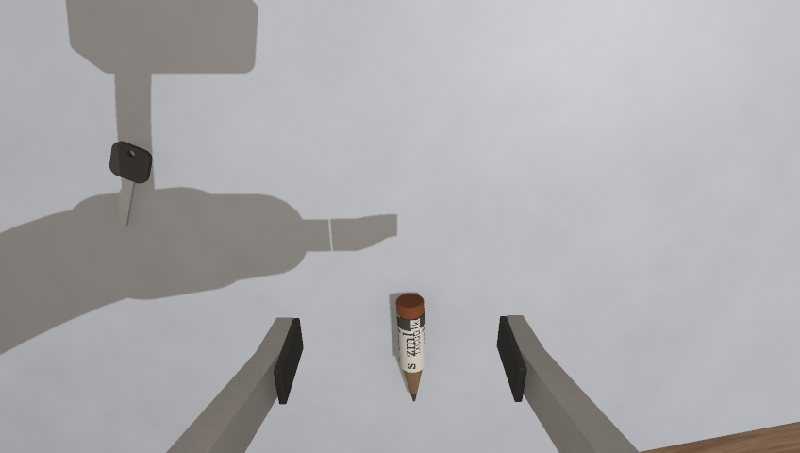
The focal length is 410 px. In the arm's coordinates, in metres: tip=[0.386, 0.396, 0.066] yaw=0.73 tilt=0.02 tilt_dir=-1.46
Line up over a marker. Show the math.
Marker: at (411, 338)
Spot straight below the gripper: (401, 212)
Offset right in the image: about 0.007 m
Offset up in the image: about -0.079 m
Image right, in the arm's axes = (cos(yaw), sin(yaw)) = (cos(0.73), sin(0.73)) = (0.745, 0.667)
Image up, in the arm's axes = (-sin(yaw), cos(yaw)) = (-0.667, 0.745)
Move = offset right * image right + offset up * image up = 0.007 * (0.745, 0.667) + (-0.079) * (-0.667, 0.745) = (0.058, -0.054) m
Goal = tip + move = (0.386, 0.396) + (0.058, -0.054) = (0.444, 0.342) m
Length of the move = sqrt(0.058^2 + (-0.054)^2) = 0.079 m
Already lined up (within 0.02 m)? 0.079 >= 0.02, so no
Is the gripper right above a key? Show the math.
Key: at (128, 175)
Spot straight below the gripper: (401, 212)
Offset right in the image: about -0.151 m
Offset up in the image: about 0.024 m
Image right, in the arm's axes = (cos(yaw), sin(yaw)) = (cos(0.73), sin(0.73)) = (0.745, 0.667)
Image up, in the arm's axes = (-sin(yaw), cos(yaw)) = (-0.667, 0.745)
Move = offset right * image right + offset up * image up = -0.151 * (0.745, 0.667) + 0.024 * (-0.667, 0.745) = (-0.129, -0.083) m
Goal = tip + move = (0.386, 0.396) + (-0.129, -0.083) = (0.257, 0.313) m
Length of the move = sqrt((-0.129)^2 + (-0.083)^2) = 0.153 m
Lined up (within 0.02 m)? 0.153 >= 0.02, so no
